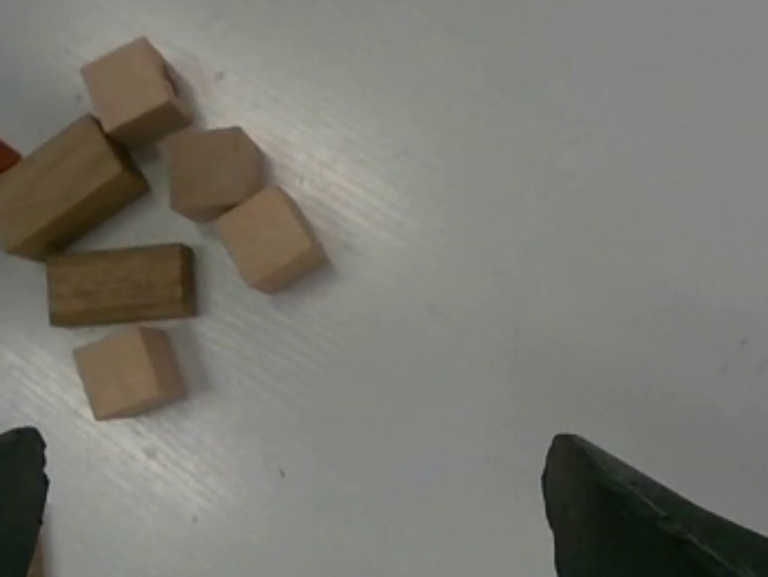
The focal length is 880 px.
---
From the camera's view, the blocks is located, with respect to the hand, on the left.
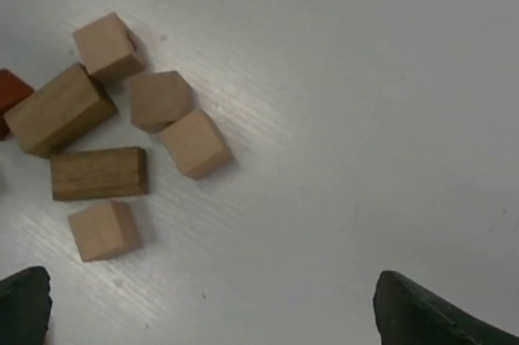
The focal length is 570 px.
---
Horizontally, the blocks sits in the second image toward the left.
